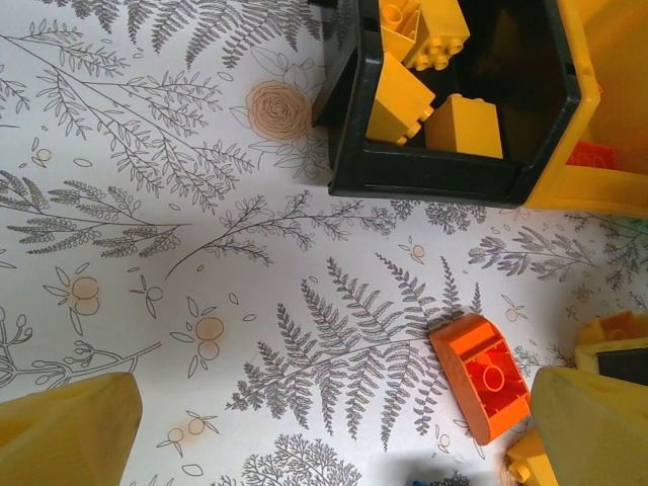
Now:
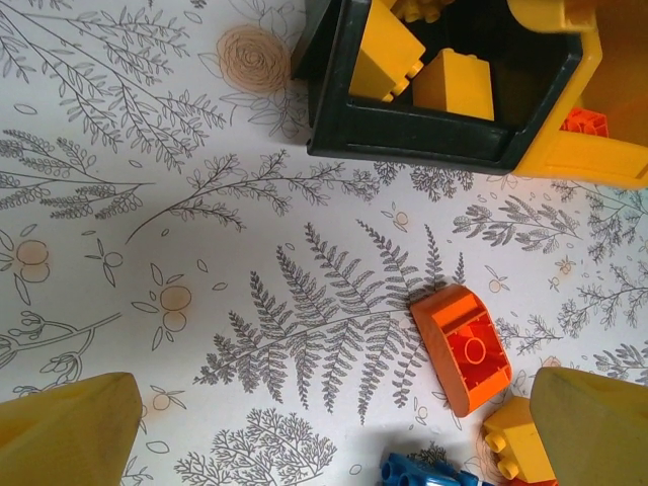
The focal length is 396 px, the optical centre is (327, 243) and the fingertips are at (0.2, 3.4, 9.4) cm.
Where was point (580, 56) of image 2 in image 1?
[579, 98]
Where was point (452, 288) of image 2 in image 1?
[469, 317]
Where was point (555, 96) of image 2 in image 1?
[558, 135]
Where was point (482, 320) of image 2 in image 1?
[499, 348]
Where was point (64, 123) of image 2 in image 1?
[114, 173]
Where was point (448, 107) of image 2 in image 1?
[457, 148]
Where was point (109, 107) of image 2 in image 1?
[153, 158]
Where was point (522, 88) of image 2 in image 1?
[529, 127]
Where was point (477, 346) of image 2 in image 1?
[495, 373]
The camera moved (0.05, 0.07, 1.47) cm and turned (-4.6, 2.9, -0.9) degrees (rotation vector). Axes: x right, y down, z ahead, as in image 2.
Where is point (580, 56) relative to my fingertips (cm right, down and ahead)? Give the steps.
In image 1: (579, 98)
Lens distortion: small
With the camera's turn undone = (579, 98) rotated by (4.6, -2.9, 0.9) degrees = (562, 70)
Disparity in x = 562 - 580 = -18 px
Pixels from centre = 562 - 327 = 235 px
Depth = (focal length * move right - pixels from centre * move ahead) / disparity = (396 * 0.05 - 235 * 1.47) / (-18) = (19.8 - 345.45) / (-18) = -325.65 / (-18) = 18.1 cm
Right of the camera: about 11.7 cm
Down from the camera: about -8.7 cm
From the fingertips = (right, down, depth) - fingertips = (11.7, -8.7, 18.1) - (0.2, 3.4, 9.4) = (11.5, -12.1, 8.7) cm
Between the fingers? no
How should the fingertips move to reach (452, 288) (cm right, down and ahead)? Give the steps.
In image 1: (469, 317)
Lens distortion: small
With the camera's turn undone = (469, 317) rotated by (4.6, -2.9, 0.9) degrees = (444, 286)
Disparity in x = 444 - 452 = -8 px, too small to triangulate
Estimated depth: about 21.9 cm
Right of the camera = (x - centre x) * depth / focal length = (452 - 327) * 21.9 / 396 = 6.9 cm
Down from the camera = (y - centre y) * depth / focal length = (288 - 243) * 21.9 / 396 = 2.5 cm
From the fingertips = (right, down, depth) - fingertips = (6.9, 2.5, 21.9) - (0.2, 3.4, 9.4) = (6.7, -0.9, 12.5) cm
Between the fingers? no
